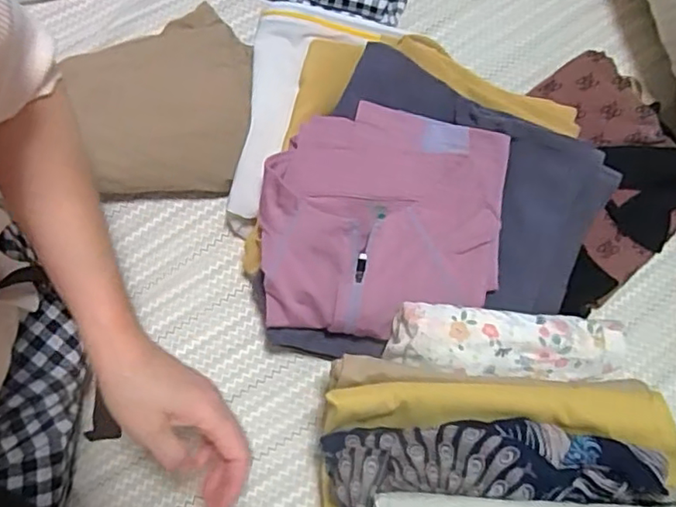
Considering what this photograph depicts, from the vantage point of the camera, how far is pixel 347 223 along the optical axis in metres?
0.490

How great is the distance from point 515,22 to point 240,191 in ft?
1.263

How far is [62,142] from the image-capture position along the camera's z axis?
390 millimetres

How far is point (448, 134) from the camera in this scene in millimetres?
553

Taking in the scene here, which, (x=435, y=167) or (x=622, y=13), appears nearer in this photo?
(x=435, y=167)

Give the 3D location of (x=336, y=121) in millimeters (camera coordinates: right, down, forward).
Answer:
(-3, -117, 522)

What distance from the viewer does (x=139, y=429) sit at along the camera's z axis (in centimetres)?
38.9

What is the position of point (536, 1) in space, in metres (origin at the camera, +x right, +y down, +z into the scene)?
(0.226, -0.293, 0.702)

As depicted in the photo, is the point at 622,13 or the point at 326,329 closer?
the point at 326,329

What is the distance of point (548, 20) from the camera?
2.289 ft

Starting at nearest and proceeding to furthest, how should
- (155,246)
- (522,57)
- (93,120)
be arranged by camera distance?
(93,120), (155,246), (522,57)

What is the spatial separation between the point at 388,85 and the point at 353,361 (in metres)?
0.244

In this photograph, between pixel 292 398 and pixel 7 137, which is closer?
pixel 7 137

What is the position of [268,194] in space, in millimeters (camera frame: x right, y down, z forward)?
(-61, -51, 504)

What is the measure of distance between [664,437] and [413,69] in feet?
1.139

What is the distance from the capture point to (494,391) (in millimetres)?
468

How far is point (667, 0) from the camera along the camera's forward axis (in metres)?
0.606

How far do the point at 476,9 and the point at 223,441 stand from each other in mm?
552

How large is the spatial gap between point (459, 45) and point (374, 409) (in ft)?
1.396

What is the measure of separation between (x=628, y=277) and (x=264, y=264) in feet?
1.163

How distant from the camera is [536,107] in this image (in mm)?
597

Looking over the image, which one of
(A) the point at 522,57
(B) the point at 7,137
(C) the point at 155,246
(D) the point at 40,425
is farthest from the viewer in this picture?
(A) the point at 522,57

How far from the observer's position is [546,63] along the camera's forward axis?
0.678 meters
